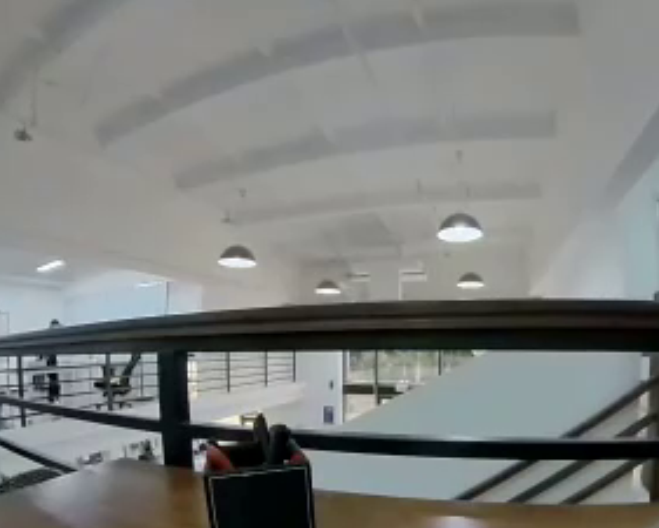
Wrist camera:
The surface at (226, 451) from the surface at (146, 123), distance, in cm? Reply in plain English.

Measured in 3D, the distance from the surface at (226, 451) to the surface at (146, 123) is 501.0 centimetres.

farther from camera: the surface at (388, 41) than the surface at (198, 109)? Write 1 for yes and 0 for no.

0

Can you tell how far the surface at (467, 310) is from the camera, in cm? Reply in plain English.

Measured from the camera, the surface at (467, 310) is 52.0 centimetres away.

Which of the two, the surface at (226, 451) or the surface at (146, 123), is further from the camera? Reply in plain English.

Between the surface at (226, 451) and the surface at (146, 123), the object deeper in the scene is the surface at (146, 123).

